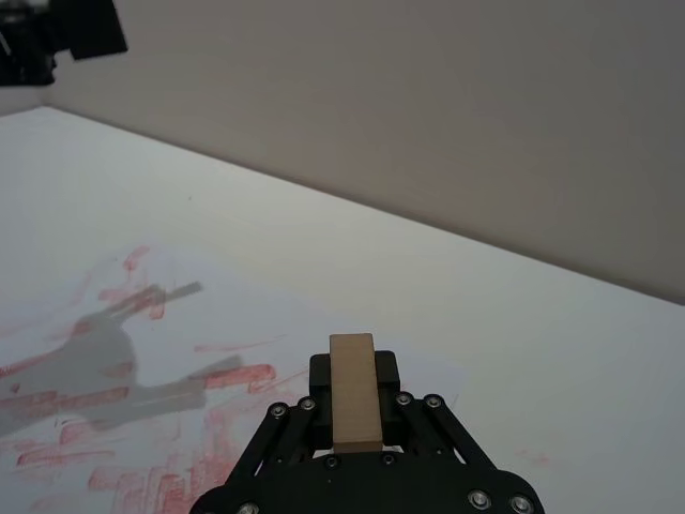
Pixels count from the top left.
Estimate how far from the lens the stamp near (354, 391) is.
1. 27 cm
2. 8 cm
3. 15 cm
3
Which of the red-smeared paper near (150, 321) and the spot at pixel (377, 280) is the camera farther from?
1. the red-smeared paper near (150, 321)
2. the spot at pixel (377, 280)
2
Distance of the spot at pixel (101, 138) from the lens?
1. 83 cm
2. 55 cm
2
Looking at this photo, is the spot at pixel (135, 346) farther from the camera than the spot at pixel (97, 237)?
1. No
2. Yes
1
